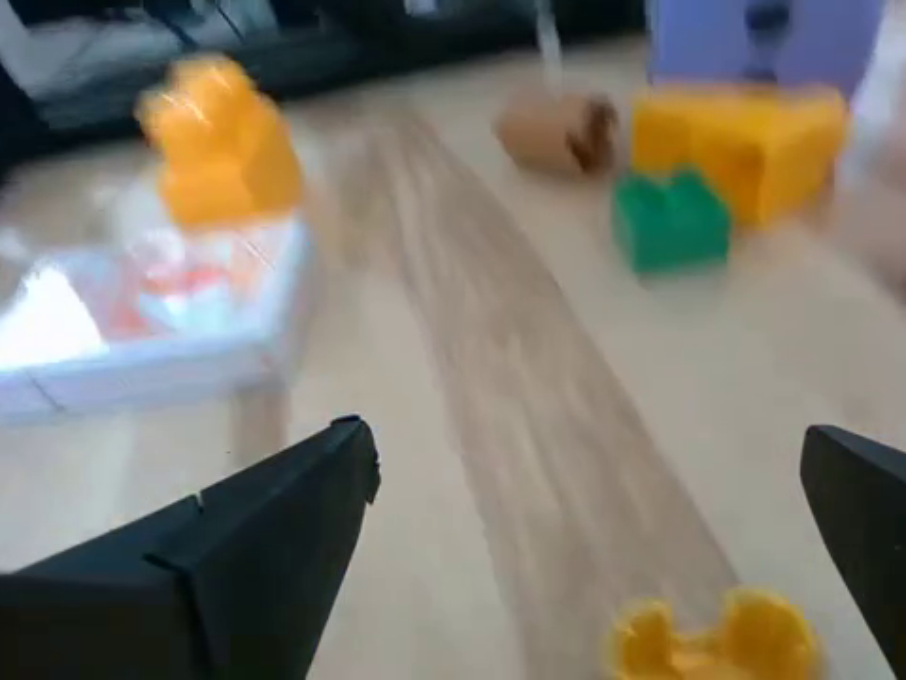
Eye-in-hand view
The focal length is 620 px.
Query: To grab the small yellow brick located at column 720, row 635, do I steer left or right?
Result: right
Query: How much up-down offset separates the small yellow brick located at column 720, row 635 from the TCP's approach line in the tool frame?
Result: down by 28 mm
